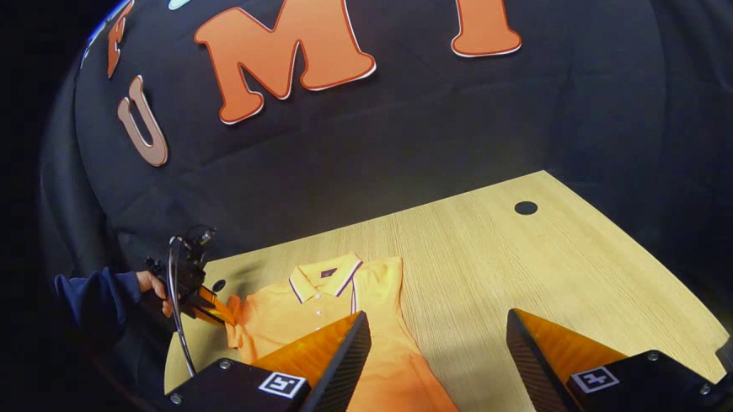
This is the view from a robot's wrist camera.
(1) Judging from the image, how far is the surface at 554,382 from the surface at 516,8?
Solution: About 63.4 centimeters
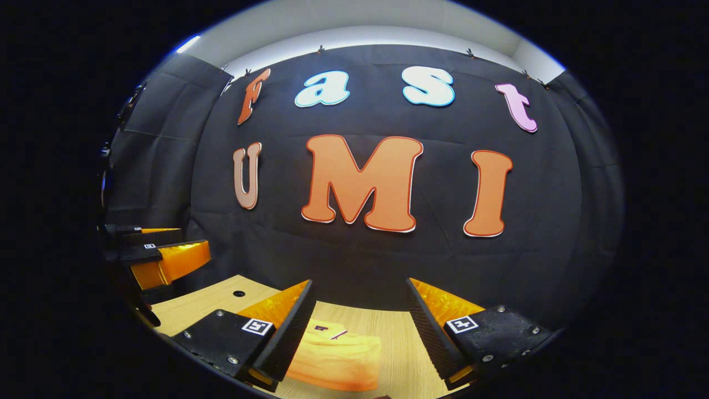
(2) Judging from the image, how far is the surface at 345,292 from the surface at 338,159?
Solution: About 49.6 centimeters
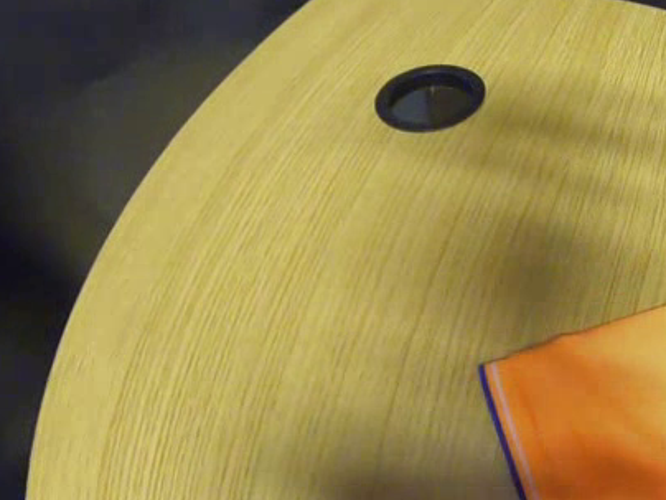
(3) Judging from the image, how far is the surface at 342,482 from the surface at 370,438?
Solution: About 2.3 centimeters
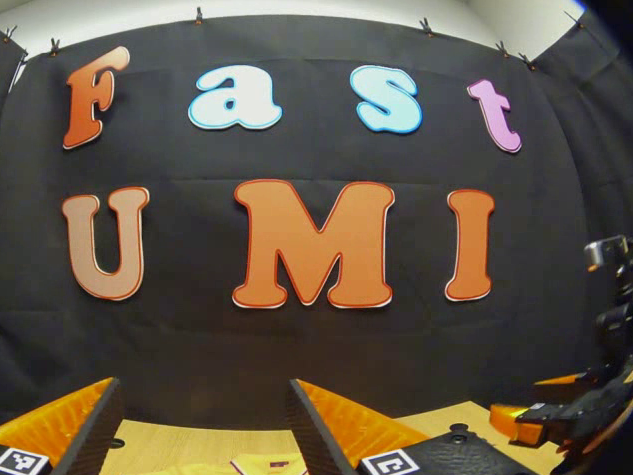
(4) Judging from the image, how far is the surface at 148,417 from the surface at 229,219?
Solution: About 65.3 centimeters
